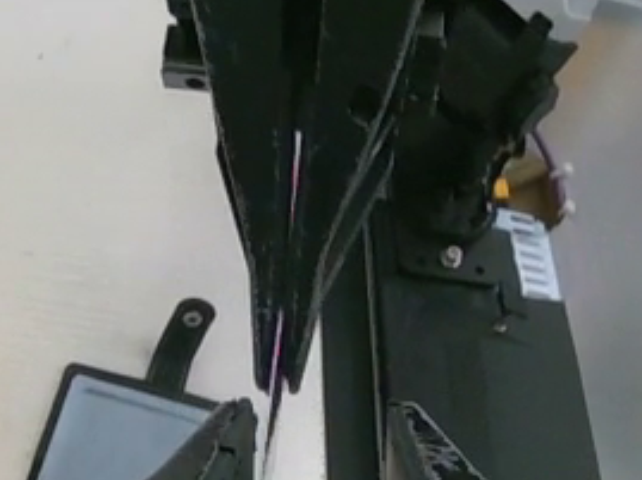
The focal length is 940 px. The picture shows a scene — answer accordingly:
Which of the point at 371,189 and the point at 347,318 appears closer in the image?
the point at 371,189

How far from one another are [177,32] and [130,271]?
27.9cm

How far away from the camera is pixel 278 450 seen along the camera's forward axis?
0.491m

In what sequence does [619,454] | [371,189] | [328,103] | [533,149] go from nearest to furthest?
[328,103], [371,189], [619,454], [533,149]

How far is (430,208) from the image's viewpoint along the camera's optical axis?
2.027ft

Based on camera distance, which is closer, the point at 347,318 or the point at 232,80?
the point at 232,80

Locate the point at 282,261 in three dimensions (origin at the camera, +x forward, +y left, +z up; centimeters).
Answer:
(23.4, 0.9, -0.6)

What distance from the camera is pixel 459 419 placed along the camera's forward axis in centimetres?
53.6

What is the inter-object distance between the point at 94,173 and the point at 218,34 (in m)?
0.373

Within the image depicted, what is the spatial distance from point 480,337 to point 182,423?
20.1 centimetres

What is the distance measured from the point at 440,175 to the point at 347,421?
0.180 metres

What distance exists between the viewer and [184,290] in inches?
21.15

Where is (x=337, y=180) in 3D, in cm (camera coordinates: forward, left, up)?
(22.6, -0.4, 1.4)

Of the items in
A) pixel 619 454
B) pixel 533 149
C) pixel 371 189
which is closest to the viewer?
pixel 371 189

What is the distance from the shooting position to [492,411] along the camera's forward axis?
1.791 feet

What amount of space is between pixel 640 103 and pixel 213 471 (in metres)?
0.744

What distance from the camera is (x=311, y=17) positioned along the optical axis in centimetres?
21.5

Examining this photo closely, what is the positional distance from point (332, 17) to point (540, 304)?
43.8 centimetres

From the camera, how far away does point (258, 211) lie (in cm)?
22.9

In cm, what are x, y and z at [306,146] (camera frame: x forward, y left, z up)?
(22.3, 0.3, 2.2)

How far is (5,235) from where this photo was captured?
52.3 cm

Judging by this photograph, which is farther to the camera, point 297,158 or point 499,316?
point 499,316

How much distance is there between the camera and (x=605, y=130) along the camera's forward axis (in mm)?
748
